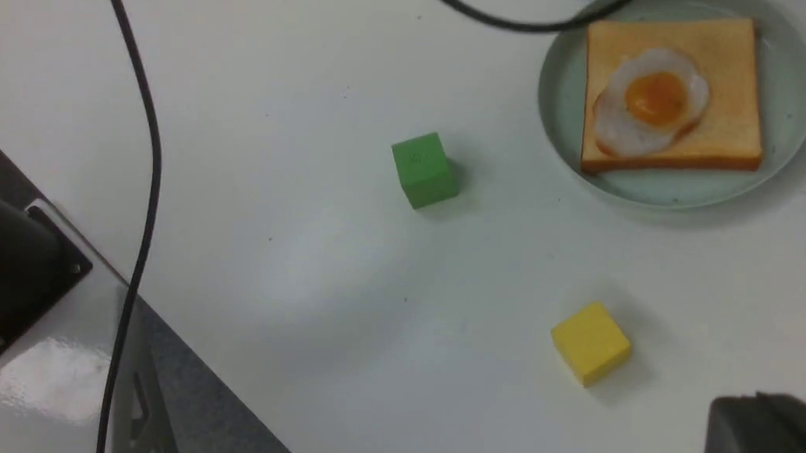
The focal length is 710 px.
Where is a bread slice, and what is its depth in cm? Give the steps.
Position in the image: (720, 146)
Edge pixels: (586, 97), (756, 94)
Size in the image = √((756 - 586)² + (97 - 94)²) = 170 px
Actual size ≈ 11.3 cm
Depth = focal length · actual size / size in the image = 710 · 11.3 / 170 = 47.2 cm
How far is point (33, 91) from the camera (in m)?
0.610
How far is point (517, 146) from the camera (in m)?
0.517
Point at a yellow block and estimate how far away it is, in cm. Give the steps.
Position in the image: (592, 343)
Edge pixels: (572, 316), (611, 371)
Size in the image = √((611 - 572)² + (371 - 316)²) = 67 px
Actual size ≈ 4.1 cm
Depth = focal length · actual size / size in the image = 710 · 4.1 / 67 = 43.4 cm
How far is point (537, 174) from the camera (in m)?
0.507
